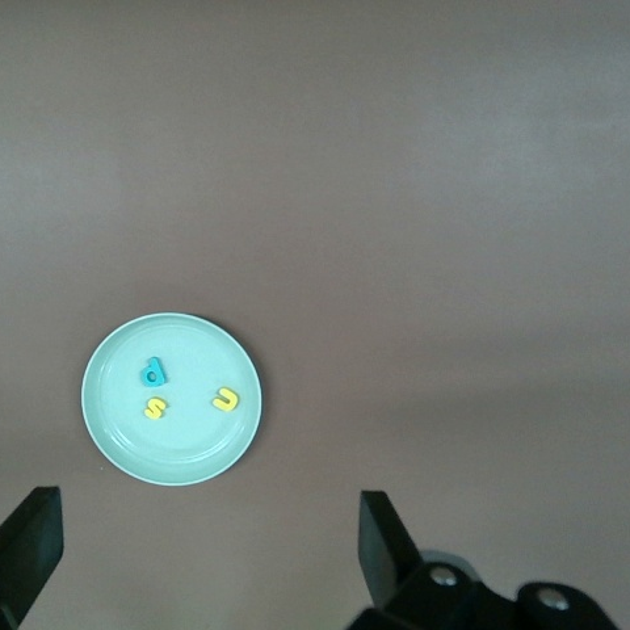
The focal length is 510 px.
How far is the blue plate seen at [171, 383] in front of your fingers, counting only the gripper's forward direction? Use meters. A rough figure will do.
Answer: 0.41
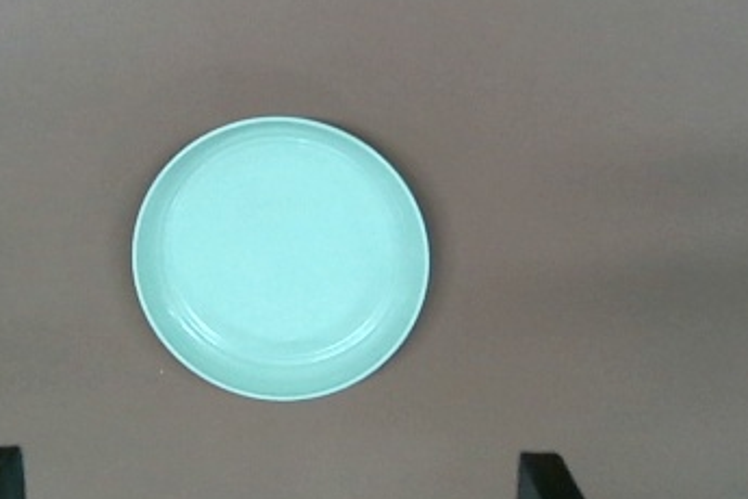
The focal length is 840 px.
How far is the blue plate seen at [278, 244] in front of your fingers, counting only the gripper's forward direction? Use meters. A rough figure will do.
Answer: 0.41
